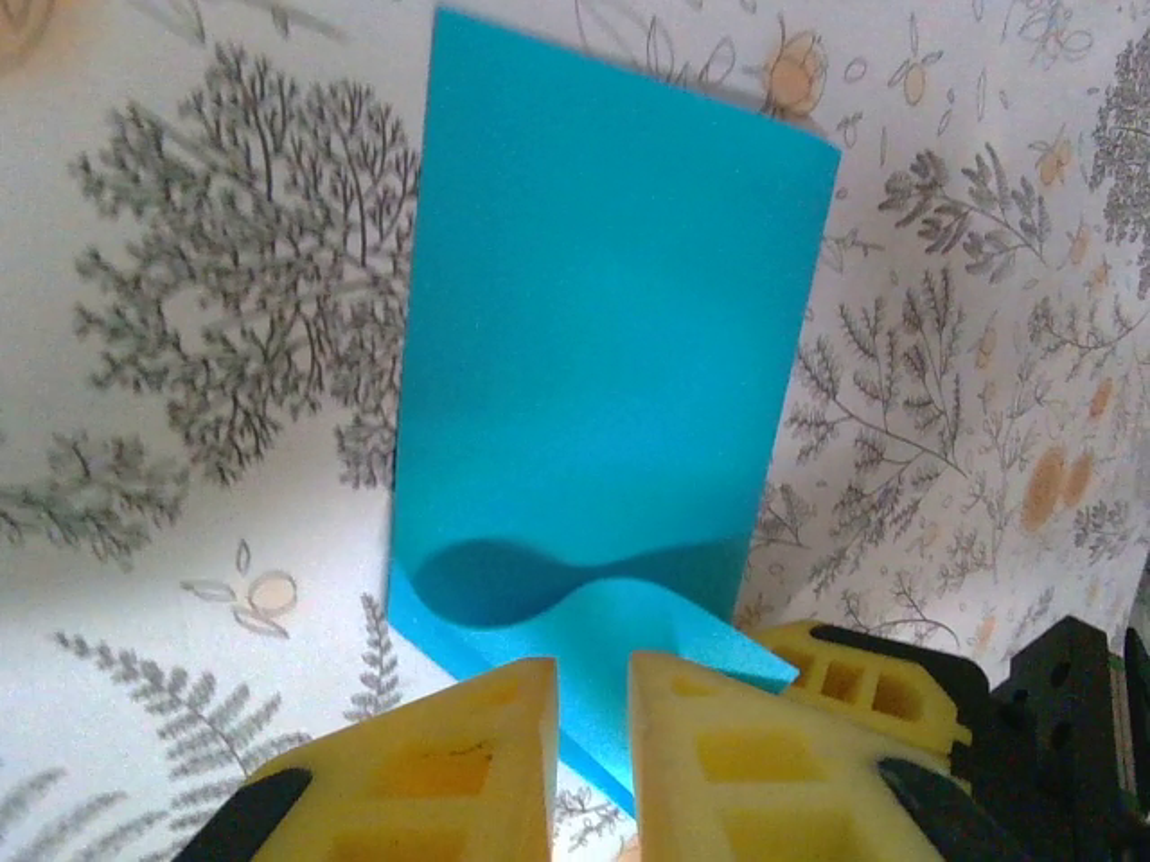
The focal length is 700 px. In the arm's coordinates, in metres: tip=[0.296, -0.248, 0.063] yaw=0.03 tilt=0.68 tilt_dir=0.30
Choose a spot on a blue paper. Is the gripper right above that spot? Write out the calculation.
Blue paper: at (620, 225)
Where the gripper would land: (440, 568)
Gap right in the image ≈ 0.041 m
Gap up in the image ≈ 0.060 m
Image right, in the arm's axes = (cos(yaw), sin(yaw)) = (cos(0.03), sin(0.03)) = (1.000, 0.030)
Image up, in the arm's axes = (-sin(yaw), cos(yaw)) = (-0.030, 1.000)
Move = gap right × image right + gap up × image up = 0.041 × (1.000, 0.030) + 0.060 × (-0.030, 1.000) = (0.039, 0.061) m
New position = tip + move = (0.296, -0.248) + (0.039, 0.061) = (0.335, -0.187) m
Length of the move = √(0.039² + 0.061²) = 0.072 m
Lined up (within 0.02 m)? 0.072 ≥ 0.02, so no
